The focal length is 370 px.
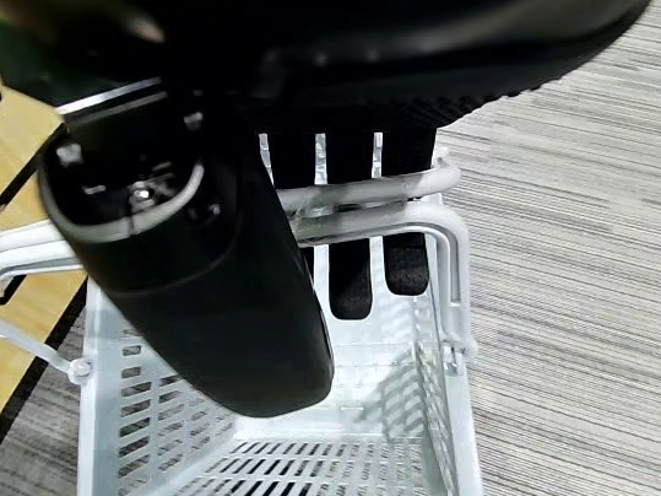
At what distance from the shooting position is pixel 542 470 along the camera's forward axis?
540mm

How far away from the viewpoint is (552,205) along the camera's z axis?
2.544 ft

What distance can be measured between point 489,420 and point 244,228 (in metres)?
0.634

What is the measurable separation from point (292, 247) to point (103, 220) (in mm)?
34

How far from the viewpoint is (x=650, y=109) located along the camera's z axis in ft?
2.979

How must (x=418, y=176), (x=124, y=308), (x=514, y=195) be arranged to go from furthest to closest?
(x=514, y=195) > (x=418, y=176) > (x=124, y=308)

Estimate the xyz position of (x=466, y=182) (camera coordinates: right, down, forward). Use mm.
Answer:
(297, -144, 815)

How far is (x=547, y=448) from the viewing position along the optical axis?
554 millimetres

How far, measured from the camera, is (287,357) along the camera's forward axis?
0.280ft

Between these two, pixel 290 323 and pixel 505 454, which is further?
pixel 505 454

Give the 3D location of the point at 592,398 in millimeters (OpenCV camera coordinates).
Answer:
(407, 233, 585)

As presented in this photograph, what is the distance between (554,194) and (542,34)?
0.864m

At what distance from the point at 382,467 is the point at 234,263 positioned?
31.6 centimetres

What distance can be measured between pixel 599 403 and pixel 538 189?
0.425 meters

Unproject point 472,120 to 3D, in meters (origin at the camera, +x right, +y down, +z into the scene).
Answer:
(0.347, -0.311, 0.911)

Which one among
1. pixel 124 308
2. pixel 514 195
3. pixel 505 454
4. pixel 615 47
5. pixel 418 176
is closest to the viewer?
pixel 124 308

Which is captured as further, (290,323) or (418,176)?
(418,176)

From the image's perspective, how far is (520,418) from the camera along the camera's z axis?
0.575 meters

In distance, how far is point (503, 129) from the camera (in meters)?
0.893

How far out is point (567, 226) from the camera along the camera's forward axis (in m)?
0.750

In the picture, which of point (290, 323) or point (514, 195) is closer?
point (290, 323)

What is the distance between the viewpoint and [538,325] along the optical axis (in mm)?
647

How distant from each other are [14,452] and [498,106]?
119.7cm
